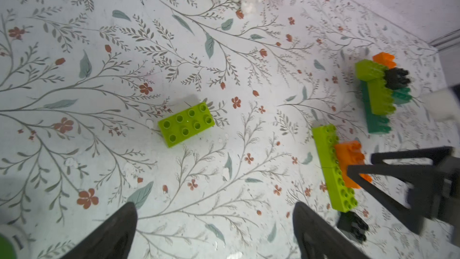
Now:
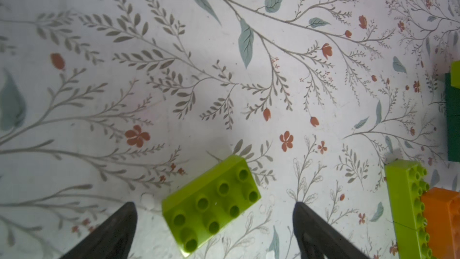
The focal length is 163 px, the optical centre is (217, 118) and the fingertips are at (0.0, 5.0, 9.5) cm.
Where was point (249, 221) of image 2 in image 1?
[211, 146]
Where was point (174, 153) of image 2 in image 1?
[165, 100]
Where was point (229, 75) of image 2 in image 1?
[199, 62]
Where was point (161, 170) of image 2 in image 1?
[158, 108]
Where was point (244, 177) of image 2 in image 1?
[204, 109]
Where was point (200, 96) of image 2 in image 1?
[181, 71]
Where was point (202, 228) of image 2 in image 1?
[179, 132]
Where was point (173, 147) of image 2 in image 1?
[165, 97]
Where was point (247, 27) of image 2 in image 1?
[210, 37]
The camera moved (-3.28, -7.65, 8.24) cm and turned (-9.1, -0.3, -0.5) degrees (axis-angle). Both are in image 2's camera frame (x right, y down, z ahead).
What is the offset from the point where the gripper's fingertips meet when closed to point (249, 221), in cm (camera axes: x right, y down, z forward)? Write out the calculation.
Match in image 1: (211, 146)
Lens distortion: small
Corrected for the turn = (211, 146) rotated by (9.1, 0.3, 0.5) degrees = (212, 120)
Disparity in y = 120 − 221 = -101 px
Pixels from centre = 120 − 118 = 2 px
Depth = (focal length × move down − pixels from centre × move ahead) / disparity = (163 × (-7.65) − 2 × 8.24) / (-101) = (-1246.95 − 16.48) / (-101) = -1263.43 / (-101) = 12.5 cm
Right of the camera ≈ 2.6 cm
Down from the camera ≈ 7.4 cm
Offset = (right, down, depth) − fingertips = (2.6, 7.4, 12.5) − (0.0, 5.0, 9.5) = (2.6, 2.4, 3.0) cm
Would closing now pinch that exact spot? no
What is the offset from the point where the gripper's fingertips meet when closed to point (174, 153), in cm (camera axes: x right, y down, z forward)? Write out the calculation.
Match in image 1: (165, 100)
Lens distortion: small
Corrected for the turn = (165, 100) rotated by (9.1, 0.3, 0.5) degrees = (165, 73)
Disparity in y = 73 − 153 = -80 px
Pixels from centre = 73 − 118 = -45 px
Depth = (focal length × move down − pixels from centre × move ahead) / disparity = (163 × (-7.65) − (-45) × 8.24) / (-80) = (-1246.95 − (-370.8)) / (-80) = -876.15 / (-80) = 11.0 cm
Right of the camera ≈ -2.9 cm
Down from the camera ≈ 2.2 cm
Offset = (right, down, depth) − fingertips = (-2.9, 2.2, 11.0) − (0.0, 5.0, 9.5) = (-2.9, -2.8, 1.5) cm
Would closing now pinch that exact spot? no
